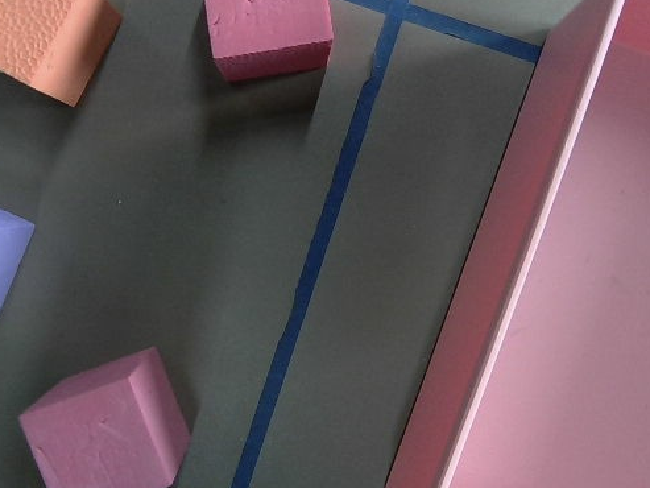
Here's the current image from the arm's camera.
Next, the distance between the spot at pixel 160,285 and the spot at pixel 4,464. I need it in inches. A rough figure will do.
6 inches
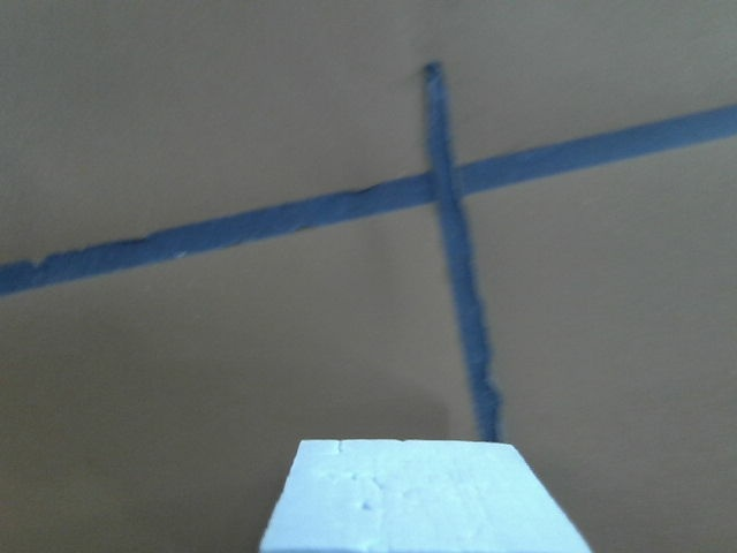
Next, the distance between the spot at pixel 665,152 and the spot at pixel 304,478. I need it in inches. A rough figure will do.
6 inches
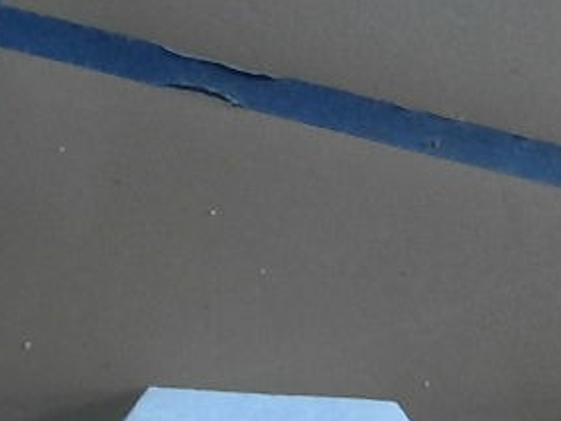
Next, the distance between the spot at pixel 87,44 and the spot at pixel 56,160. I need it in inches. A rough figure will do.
1 inch
